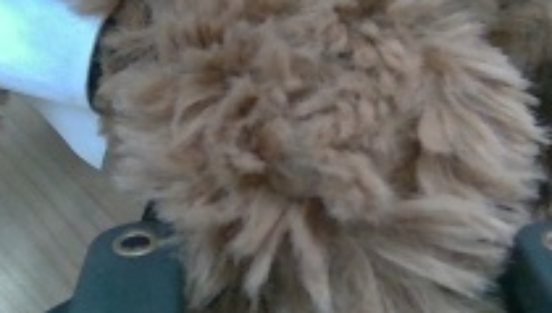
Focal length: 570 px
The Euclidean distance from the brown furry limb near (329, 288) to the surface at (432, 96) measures 2.6 centimetres.
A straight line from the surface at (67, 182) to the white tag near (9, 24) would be 9.4 centimetres long.
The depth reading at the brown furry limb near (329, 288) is 6.7 centimetres.
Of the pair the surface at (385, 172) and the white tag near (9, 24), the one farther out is the white tag near (9, 24).
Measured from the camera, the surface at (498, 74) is 7.1 centimetres away.
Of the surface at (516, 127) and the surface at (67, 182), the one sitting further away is the surface at (67, 182).
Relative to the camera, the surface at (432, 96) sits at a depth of 7.0 centimetres.
